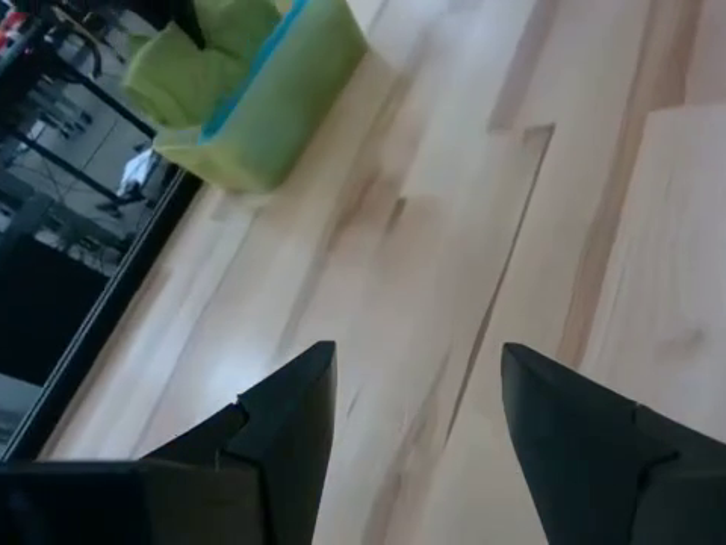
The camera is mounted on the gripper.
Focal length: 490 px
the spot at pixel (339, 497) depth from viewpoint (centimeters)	20.7
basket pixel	(266, 106)
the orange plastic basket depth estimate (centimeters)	Orange plastic basket not visible.
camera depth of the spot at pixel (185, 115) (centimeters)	39.6
